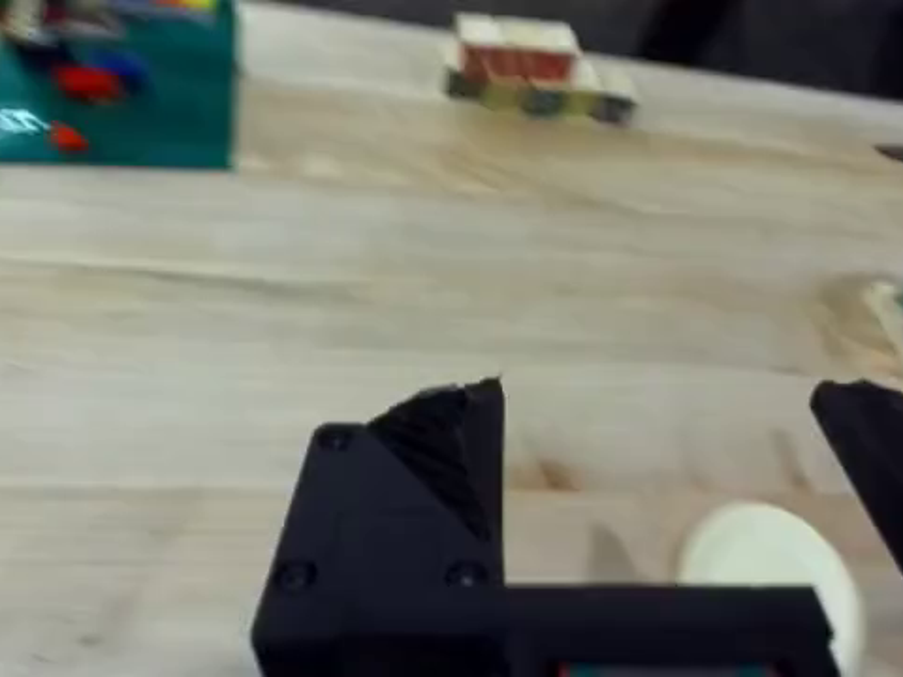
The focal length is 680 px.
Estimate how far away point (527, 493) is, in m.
0.41
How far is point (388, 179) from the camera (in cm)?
50.3
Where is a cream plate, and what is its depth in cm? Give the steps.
Pixel: (772, 563)
Opposite edges: (696, 525), (864, 621)
Span in the image = √((864 − 696)² + (621 − 525)²) = 193 px
Physical span ≈ 11.5 cm
Depth = focal length × physical span / span in the image = 680 × 11.5 / 193 = 40.5 cm
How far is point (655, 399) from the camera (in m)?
0.46
